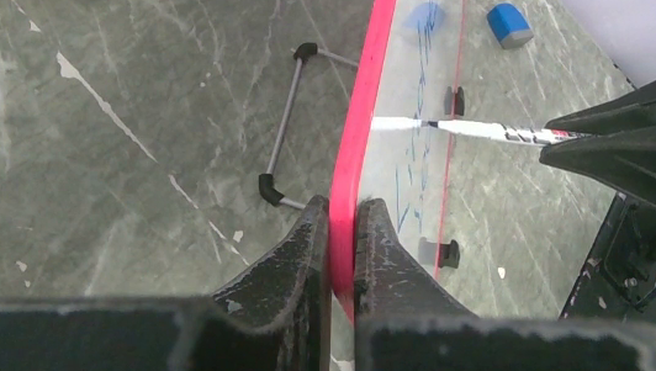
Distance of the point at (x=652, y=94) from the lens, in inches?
9.7 in
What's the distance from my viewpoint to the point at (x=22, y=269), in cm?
32.2 cm
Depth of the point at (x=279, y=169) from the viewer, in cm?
41.9 cm
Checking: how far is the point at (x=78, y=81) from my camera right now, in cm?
37.3 cm
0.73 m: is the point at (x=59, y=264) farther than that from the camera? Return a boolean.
false
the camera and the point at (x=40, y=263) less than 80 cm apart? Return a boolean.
true
